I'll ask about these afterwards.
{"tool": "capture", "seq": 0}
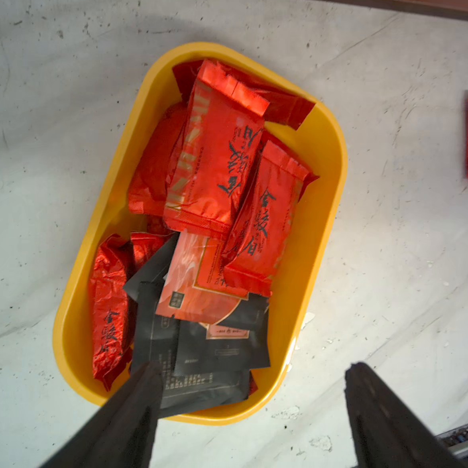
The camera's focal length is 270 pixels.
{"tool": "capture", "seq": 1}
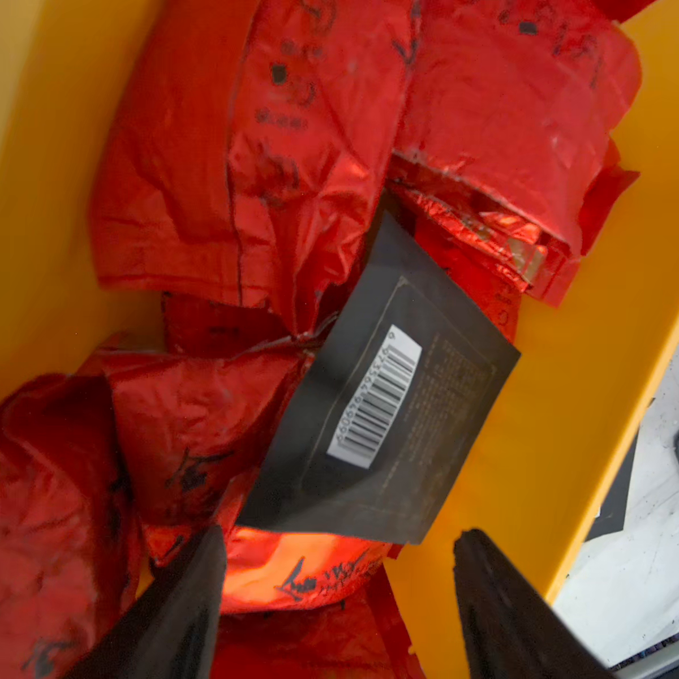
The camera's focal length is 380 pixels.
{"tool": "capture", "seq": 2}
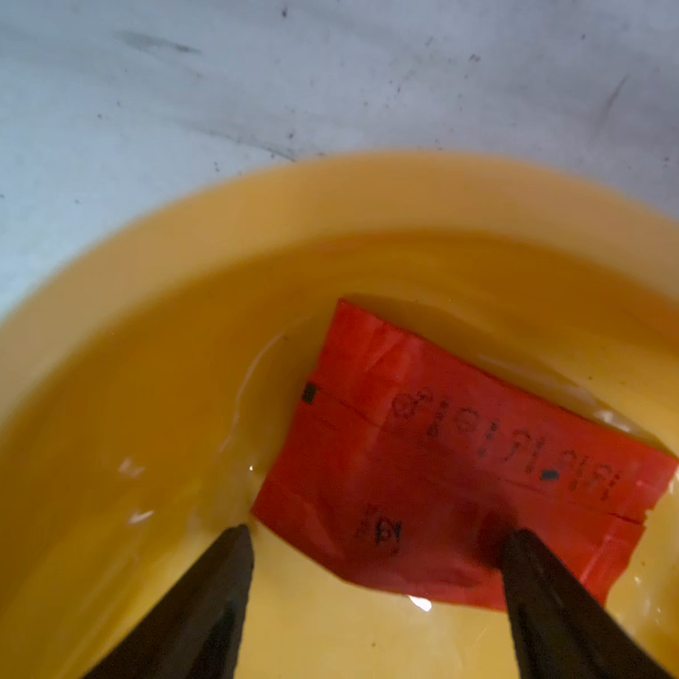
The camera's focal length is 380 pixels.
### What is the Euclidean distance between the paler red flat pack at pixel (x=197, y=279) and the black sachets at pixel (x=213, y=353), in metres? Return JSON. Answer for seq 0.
{"estimate_m": 0.053}

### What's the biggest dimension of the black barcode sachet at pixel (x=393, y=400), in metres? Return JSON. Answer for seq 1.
{"estimate_m": 0.034}

